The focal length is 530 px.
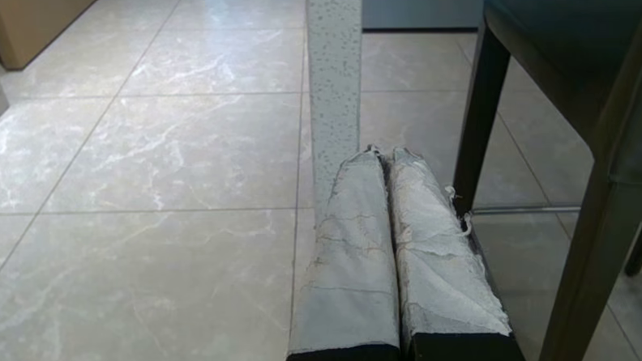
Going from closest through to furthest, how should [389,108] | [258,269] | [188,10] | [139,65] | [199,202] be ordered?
[258,269] < [199,202] < [389,108] < [139,65] < [188,10]

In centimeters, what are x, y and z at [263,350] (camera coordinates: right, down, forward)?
(-9.9, 29.6, 90.8)

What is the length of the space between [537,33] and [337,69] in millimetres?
308

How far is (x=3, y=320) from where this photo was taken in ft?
3.194

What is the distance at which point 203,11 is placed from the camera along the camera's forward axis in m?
2.373

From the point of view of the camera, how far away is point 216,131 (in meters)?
1.518

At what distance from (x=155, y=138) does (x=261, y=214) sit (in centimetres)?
48.0

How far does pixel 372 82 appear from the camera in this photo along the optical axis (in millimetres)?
1758

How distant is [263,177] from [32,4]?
1300mm

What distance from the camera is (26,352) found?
913 millimetres

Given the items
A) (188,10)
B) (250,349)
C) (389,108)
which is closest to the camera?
(250,349)

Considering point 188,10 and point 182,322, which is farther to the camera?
point 188,10

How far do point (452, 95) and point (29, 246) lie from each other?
1.248 m

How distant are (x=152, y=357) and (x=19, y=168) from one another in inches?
30.24

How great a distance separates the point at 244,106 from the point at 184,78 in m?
0.310

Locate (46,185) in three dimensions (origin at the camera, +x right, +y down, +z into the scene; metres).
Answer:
(-0.678, 0.014, 1.313)

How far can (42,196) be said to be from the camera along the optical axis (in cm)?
128.1

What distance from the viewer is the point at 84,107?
166.0 cm

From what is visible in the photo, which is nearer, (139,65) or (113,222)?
(113,222)

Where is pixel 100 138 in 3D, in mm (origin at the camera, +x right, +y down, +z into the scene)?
(-624, -119, 1502)

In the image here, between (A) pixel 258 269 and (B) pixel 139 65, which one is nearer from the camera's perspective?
(A) pixel 258 269

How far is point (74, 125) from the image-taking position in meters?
1.565

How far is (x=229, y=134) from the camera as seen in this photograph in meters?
1.508
